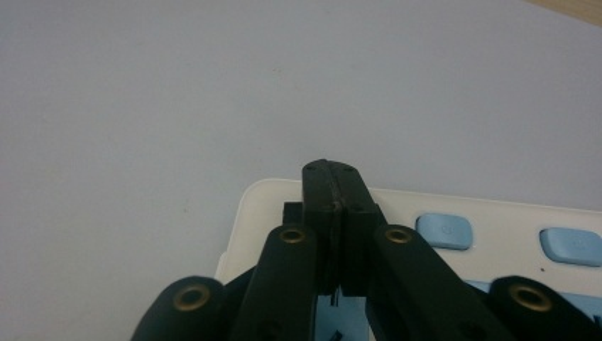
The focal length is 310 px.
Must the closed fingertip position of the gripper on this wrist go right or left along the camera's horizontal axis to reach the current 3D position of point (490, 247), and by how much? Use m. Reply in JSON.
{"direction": "right", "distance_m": 0.055}

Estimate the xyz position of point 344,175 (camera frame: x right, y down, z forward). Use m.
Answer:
(0.013, 0.002, 0.094)

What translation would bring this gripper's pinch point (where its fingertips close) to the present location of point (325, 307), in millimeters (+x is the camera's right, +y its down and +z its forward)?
(-2, 29, -33)

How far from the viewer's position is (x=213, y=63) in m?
0.204

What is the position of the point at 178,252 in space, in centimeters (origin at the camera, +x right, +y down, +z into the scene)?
(-5.4, 3.6, 13.5)

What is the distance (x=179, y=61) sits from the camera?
0.205m

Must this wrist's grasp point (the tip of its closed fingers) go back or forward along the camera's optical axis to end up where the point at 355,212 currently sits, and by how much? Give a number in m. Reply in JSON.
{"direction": "back", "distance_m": 0.039}

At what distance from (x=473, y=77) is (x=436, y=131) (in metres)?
0.054

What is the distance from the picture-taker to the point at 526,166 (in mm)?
154

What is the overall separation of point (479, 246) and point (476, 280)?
0.012 metres

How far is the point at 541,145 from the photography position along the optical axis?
161mm

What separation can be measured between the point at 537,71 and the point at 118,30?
0.288 metres

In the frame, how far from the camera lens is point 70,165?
6.36 inches

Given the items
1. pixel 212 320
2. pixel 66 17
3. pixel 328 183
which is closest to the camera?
pixel 212 320

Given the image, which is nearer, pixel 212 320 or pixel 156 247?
pixel 212 320

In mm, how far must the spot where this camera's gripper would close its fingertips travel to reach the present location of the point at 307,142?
58

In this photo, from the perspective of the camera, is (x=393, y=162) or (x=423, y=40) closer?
(x=393, y=162)

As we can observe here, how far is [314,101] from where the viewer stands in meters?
0.182

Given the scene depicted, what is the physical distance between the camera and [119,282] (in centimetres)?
12.8

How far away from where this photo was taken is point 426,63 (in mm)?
198

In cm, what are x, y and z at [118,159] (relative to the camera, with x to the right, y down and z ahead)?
(-9.6, -0.5, 16.3)

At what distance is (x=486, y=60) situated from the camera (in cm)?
19.9

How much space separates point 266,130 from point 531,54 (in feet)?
0.593

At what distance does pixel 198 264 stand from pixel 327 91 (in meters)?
0.120

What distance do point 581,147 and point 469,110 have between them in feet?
0.187

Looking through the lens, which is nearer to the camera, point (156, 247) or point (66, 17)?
point (156, 247)

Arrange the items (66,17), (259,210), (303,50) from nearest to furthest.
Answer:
1. (259,210)
2. (303,50)
3. (66,17)
